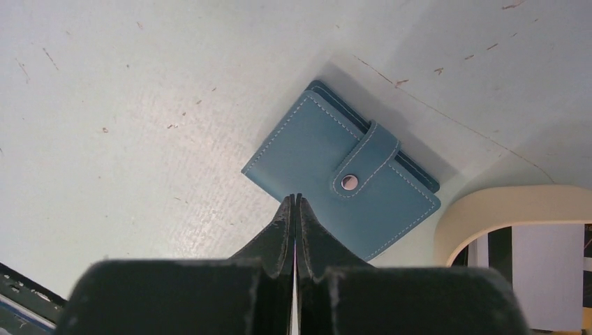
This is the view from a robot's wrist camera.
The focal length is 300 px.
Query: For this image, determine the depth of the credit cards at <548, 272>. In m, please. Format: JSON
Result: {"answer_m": 0.177}
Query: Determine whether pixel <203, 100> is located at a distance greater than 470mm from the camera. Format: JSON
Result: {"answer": false}
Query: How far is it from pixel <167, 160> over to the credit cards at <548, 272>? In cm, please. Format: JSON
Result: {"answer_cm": 26.1}
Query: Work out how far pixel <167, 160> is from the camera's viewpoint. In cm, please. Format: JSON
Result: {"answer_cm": 22.6}
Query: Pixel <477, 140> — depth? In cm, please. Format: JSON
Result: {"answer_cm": 17.4}
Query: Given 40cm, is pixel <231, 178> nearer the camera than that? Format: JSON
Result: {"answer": true}
